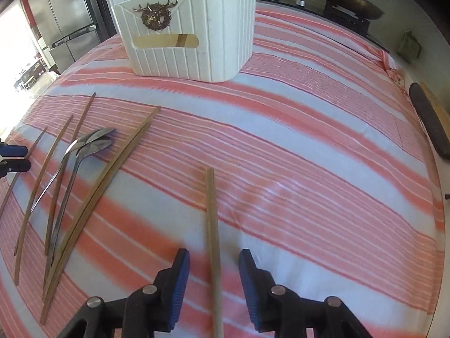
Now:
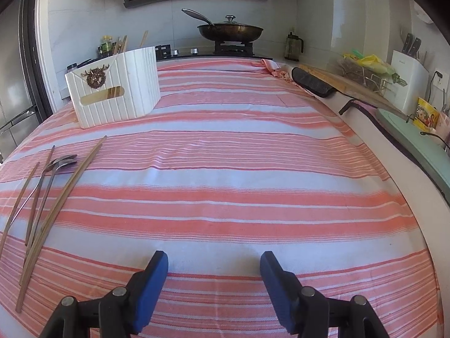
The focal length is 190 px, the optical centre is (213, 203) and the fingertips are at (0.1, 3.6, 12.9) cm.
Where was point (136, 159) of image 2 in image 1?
[193, 180]
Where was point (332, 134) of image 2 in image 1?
[428, 228]
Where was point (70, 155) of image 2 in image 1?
[106, 131]
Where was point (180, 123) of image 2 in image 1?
[272, 125]
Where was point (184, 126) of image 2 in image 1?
[277, 135]
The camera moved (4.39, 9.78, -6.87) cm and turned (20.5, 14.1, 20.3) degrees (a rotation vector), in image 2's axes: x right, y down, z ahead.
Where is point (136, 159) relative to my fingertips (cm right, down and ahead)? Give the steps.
Match in image 1: (193, 180)
Lens distortion: small
Without the rotation = (193, 180) rotated by (-20.5, -14.1, -20.3) degrees = (148, 267)
Parallax in y = 267 − 159 = 108 px
Pixels from centre = 267 − 203 = 64 px
Depth = (focal length × move down − pixels from centre × move ahead) ÷ parallax = (190 × 9.78 − 64 × (-6.87)) ÷ 108 = (1858.2 − (-439.68)) ÷ 108 = 2297.88 ÷ 108 = 21.3 cm
Right of the camera ≈ -9.4 cm
Down from the camera ≈ -5.4 cm
Offset = (right, down, depth) − fingertips = (-9.4, -5.4, 21.3) − (0.1, 3.6, 12.9) = (-9.5, -9.0, 8.4) cm
Between the fingers? no
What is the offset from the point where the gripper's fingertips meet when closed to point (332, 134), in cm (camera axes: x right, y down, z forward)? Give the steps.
Match in image 1: (428, 228)
Lens distortion: too large to triangulate
Estimated depth ≈ 23.7 cm
Right of the camera ≈ 18.6 cm
Down from the camera ≈ -10.8 cm
Offset = (right, down, depth) − fingertips = (18.6, -10.8, 23.7) − (0.1, 3.6, 12.9) = (18.5, -14.4, 10.8) cm
Between the fingers? no
